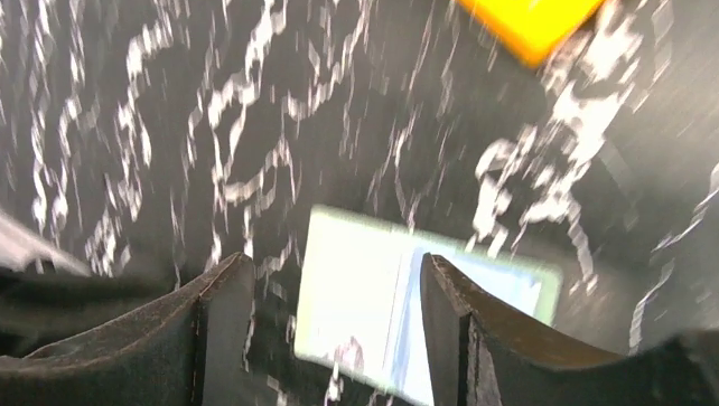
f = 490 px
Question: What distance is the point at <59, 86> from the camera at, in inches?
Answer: I'd say 18.7 in.

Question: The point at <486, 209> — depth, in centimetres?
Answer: The camera is 27.3 cm from the point at <486, 209>.

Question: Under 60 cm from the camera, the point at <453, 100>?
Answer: yes

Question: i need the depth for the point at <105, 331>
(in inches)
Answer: I'd estimate 3.4 in.

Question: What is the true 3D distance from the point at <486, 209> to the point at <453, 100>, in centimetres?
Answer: Approximately 6.5 cm.

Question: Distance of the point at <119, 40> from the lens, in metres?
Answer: 0.423 m, roughly.

